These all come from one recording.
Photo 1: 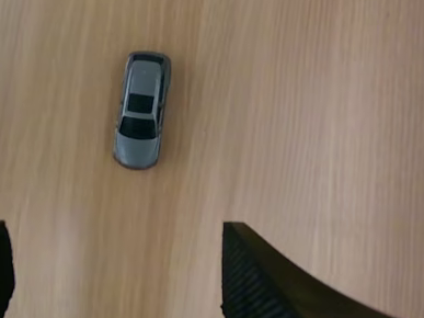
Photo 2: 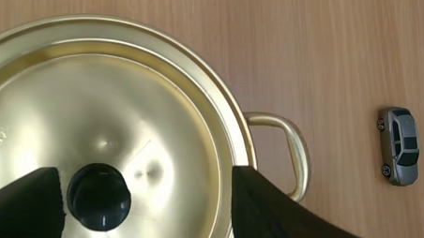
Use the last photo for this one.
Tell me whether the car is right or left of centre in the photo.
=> right
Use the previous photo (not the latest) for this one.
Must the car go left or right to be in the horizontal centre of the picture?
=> right
